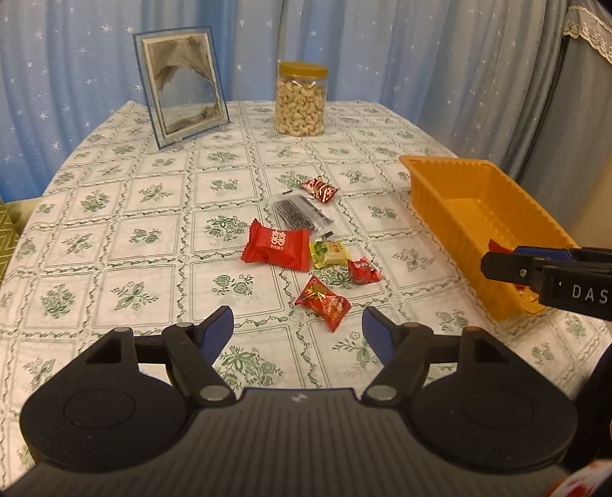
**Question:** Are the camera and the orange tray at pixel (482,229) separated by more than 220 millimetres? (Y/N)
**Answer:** Y

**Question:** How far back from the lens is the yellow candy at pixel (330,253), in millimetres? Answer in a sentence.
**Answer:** Looking through the camera, the yellow candy at pixel (330,253) is about 287 millimetres away.

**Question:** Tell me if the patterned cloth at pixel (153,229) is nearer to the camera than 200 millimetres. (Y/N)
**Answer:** N

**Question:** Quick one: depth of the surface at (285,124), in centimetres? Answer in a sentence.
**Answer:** From the viewpoint of this photo, the surface at (285,124) is 51.8 centimetres away.

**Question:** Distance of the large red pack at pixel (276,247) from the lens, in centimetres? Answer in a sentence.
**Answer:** Measured from the camera, the large red pack at pixel (276,247) is 27.4 centimetres away.

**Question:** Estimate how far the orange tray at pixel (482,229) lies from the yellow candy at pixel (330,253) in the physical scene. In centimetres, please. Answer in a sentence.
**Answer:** Going straight from the yellow candy at pixel (330,253) to the orange tray at pixel (482,229) covers 25.9 centimetres.

